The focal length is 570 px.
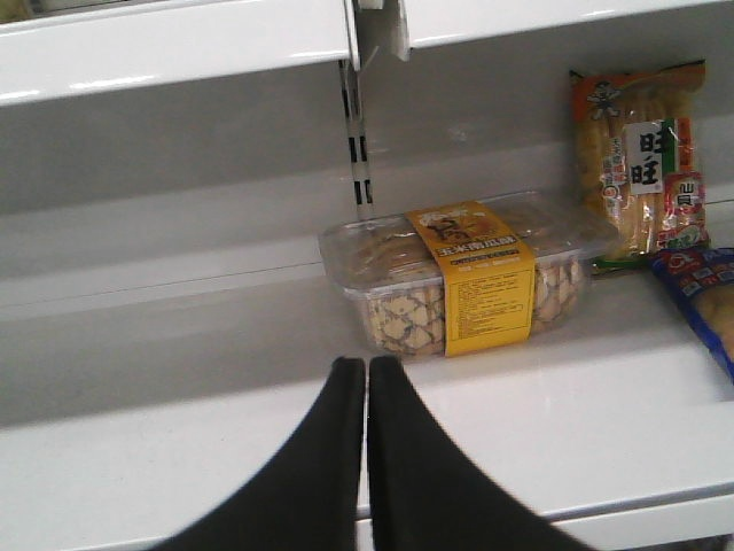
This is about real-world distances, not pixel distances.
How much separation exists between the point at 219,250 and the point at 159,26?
44.1 cm

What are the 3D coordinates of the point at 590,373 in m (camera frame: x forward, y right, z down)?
(0.434, 0.169, 0.087)

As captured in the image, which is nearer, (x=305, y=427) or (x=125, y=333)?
(x=305, y=427)

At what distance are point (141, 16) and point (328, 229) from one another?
0.421 m

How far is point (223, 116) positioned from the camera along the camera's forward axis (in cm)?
59.1

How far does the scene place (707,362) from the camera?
1.407 feet

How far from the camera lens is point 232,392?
49.1 centimetres

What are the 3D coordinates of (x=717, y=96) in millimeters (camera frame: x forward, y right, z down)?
(615, 377, -175)

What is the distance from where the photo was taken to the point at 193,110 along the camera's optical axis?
23.14 inches

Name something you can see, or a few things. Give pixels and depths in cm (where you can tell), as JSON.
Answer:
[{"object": "clear snack box", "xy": [459, 281]}, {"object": "blue bag", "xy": [705, 301], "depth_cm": 47.6}, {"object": "snack bag", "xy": [642, 161], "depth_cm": 56.9}]

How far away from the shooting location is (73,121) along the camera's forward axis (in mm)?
588

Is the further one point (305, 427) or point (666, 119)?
point (666, 119)

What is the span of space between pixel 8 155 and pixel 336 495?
666 mm

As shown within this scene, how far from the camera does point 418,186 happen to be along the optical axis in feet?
2.086

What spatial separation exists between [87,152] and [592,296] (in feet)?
1.755

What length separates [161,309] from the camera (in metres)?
0.656

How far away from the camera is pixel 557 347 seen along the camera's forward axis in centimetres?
47.0

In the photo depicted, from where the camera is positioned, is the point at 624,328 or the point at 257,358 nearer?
the point at 624,328
